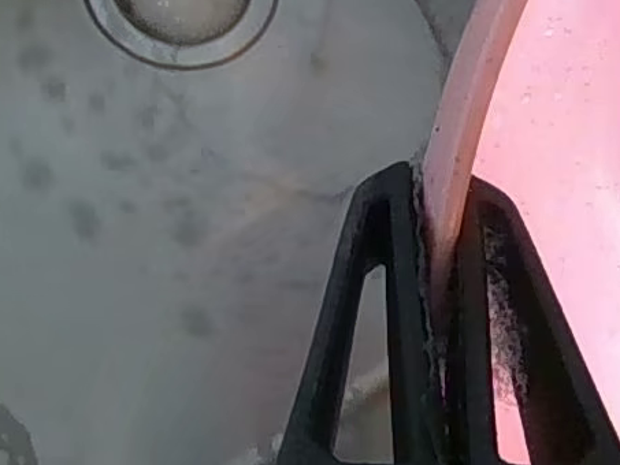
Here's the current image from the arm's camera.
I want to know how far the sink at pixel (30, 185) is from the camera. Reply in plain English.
Somewhere near 496 millimetres.
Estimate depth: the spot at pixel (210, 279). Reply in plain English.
It's about 503 millimetres away.
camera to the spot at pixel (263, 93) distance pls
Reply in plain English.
Close to 534 millimetres.
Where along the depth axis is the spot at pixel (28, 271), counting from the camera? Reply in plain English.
About 486 millimetres from the camera.
